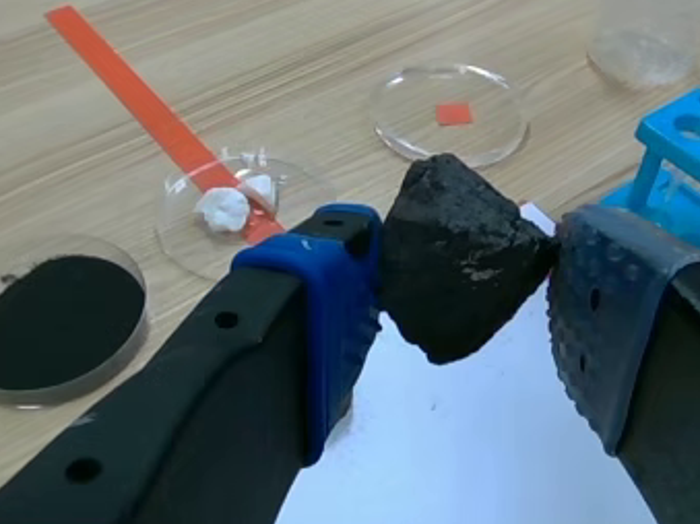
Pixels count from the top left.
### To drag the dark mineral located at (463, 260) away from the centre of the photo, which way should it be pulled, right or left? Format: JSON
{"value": "right"}

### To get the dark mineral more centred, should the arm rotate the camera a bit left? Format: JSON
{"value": "no"}

